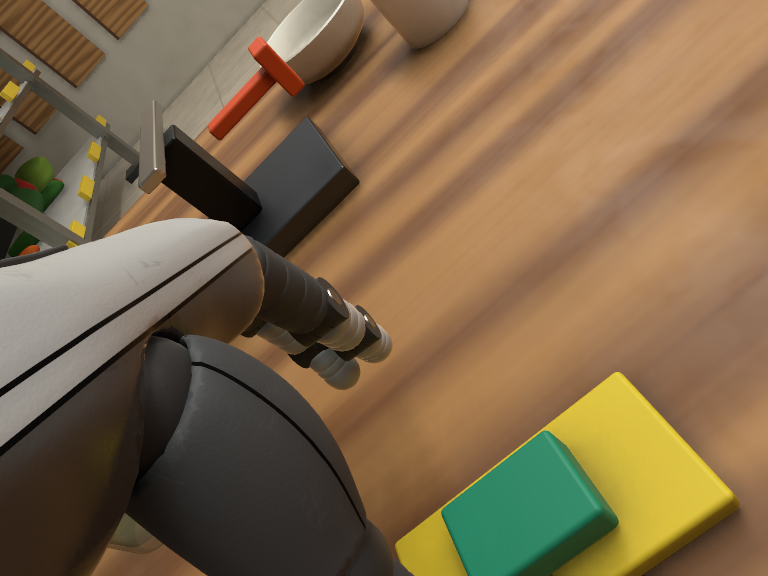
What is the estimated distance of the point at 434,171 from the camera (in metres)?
0.330

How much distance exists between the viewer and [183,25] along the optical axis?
13.921 feet

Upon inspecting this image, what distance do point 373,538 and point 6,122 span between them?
3.430 metres

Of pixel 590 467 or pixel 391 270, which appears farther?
pixel 391 270

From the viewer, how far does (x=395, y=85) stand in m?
0.422

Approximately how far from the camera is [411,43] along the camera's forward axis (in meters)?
0.426

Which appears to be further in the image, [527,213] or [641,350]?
[527,213]

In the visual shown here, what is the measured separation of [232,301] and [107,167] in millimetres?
5096

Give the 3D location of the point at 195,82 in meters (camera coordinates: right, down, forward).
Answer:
(-1.443, -1.573, 4.371)

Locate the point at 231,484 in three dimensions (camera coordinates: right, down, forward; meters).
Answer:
(-0.021, 0.028, 0.080)

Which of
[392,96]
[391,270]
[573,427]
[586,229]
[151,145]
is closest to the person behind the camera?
[573,427]

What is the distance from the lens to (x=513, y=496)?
169 millimetres

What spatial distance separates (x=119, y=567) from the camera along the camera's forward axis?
319 mm

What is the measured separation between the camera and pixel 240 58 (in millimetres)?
3885

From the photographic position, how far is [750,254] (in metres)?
0.188

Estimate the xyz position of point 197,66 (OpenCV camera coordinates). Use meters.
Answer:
(-1.444, -1.715, 4.422)

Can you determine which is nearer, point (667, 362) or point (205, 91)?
point (667, 362)

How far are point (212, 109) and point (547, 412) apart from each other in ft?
12.516

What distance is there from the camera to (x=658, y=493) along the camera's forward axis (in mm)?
159

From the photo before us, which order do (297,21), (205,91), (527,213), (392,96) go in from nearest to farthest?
(527,213) → (392,96) → (297,21) → (205,91)

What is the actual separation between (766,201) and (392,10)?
292 mm

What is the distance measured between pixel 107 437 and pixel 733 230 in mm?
204

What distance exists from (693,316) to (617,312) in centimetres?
2.6
